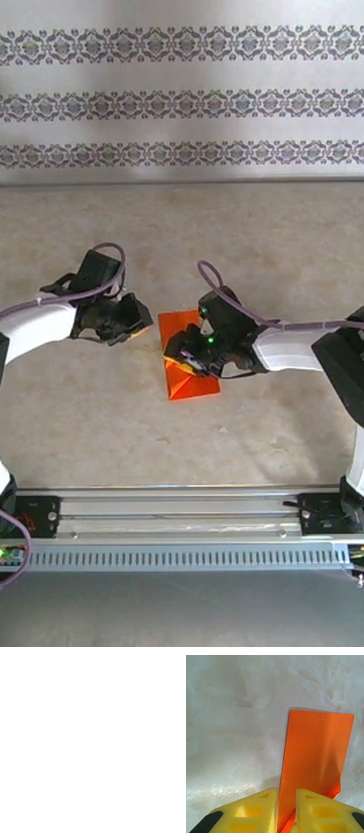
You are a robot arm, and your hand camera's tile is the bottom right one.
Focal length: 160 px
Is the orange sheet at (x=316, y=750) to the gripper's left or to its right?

It's right for the orange sheet at (x=316, y=750).

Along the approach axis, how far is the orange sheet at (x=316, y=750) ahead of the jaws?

7.3 cm along the approach axis.

